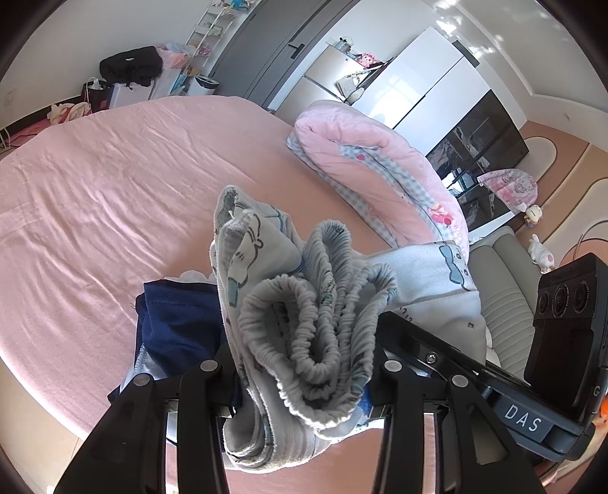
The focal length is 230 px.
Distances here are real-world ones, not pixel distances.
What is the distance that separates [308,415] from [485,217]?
2.887m

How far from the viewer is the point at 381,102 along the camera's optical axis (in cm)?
156.2

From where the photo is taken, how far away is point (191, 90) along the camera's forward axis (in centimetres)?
154.2

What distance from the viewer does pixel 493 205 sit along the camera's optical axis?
188.0cm

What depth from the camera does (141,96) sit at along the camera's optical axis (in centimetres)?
112.0

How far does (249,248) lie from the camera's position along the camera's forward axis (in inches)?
3.55

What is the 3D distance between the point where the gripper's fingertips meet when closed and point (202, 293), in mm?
84

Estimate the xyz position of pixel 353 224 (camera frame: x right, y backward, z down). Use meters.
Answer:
(0.180, -0.789, -0.123)

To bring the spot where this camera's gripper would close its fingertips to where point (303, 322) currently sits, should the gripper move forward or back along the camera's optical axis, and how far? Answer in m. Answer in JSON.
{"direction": "back", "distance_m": 0.049}

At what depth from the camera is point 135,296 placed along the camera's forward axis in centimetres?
23.1

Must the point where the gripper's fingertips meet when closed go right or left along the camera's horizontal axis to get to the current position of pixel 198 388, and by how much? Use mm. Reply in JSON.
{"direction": "left", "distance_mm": 34}

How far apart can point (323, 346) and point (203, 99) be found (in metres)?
1.038

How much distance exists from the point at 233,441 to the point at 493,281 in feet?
5.380

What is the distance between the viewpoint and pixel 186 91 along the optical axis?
1555 millimetres

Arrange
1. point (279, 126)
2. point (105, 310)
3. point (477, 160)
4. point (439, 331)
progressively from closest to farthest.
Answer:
point (439, 331) → point (105, 310) → point (279, 126) → point (477, 160)

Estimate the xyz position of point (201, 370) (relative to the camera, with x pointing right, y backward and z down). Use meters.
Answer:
(-0.037, -0.074, 0.042)

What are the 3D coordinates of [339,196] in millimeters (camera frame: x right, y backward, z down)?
(147, -874, -245)

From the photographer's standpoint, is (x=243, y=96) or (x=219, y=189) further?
(x=243, y=96)

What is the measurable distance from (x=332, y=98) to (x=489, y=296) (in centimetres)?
194.7

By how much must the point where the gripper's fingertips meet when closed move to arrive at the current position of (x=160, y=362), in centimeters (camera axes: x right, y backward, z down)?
(-10.3, -0.5, 4.1)

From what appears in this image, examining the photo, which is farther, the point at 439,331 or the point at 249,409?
the point at 439,331

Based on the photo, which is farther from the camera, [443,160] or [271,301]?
[443,160]

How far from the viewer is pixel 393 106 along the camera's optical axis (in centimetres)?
154.8

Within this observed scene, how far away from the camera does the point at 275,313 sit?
8.9cm

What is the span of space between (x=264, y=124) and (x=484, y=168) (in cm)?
211.4

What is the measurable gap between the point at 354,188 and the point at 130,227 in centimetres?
69.3

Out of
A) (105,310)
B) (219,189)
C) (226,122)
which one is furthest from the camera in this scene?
(226,122)
